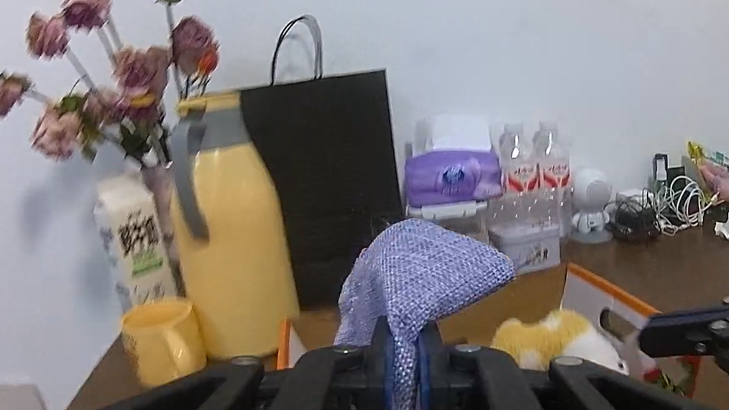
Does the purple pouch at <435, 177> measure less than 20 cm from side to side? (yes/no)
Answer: Yes
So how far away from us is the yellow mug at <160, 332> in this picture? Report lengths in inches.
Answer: I'd say 17.2 in.
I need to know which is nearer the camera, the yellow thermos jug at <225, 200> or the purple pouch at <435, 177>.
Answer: I'd say the yellow thermos jug.
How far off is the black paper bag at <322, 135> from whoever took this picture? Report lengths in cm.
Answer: Roughly 63.5 cm.
